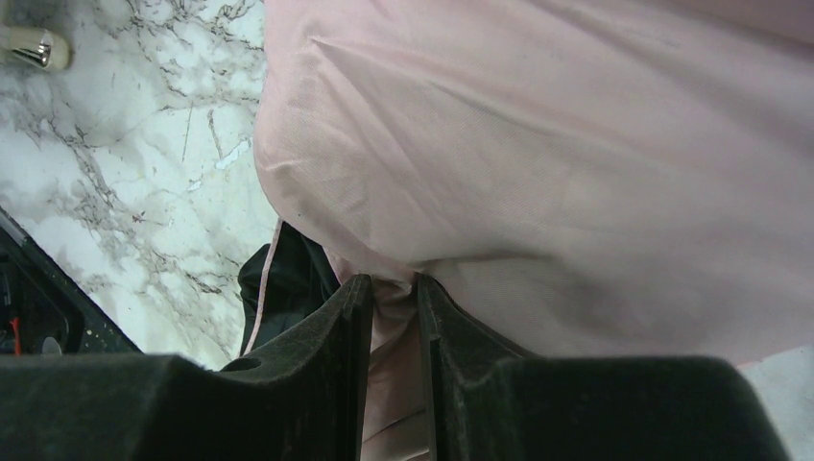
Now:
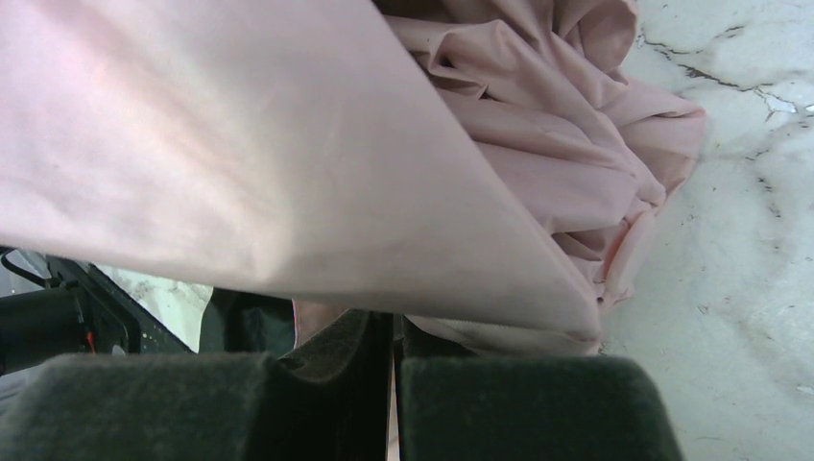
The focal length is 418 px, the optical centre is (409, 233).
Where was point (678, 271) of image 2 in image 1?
hidden
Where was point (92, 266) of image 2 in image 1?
[30, 241]
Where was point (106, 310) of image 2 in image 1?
[42, 296]
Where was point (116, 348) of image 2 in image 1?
[50, 340]
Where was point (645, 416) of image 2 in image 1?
on the gripper
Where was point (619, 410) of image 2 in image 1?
on the gripper
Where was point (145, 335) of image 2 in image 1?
[90, 332]
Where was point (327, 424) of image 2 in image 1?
on the gripper
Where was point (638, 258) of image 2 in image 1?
hidden
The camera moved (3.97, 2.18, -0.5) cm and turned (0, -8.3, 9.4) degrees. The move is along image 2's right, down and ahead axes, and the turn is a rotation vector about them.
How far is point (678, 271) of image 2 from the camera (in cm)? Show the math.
Match in image 1: hidden, so can't triangulate
Depth ≈ 10.4 cm
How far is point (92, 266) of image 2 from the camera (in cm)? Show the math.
Match in image 1: (30, 241)
Lens distortion: small
Without the rotation = (30, 241) rotated by (0, 8.3, -9.4) degrees = (133, 291)
Disparity in x = 133 − 92 = 41 px
Pixels from centre = 133 − 409 = -276 px
Depth = (focal length × move right − pixels from centre × move ahead) / disparity = (418 × 3.97 − (-276) × (-0.5)) / 41 = (1659.46 − 138) / 41 = 1521.46 / 41 = 37.1 cm
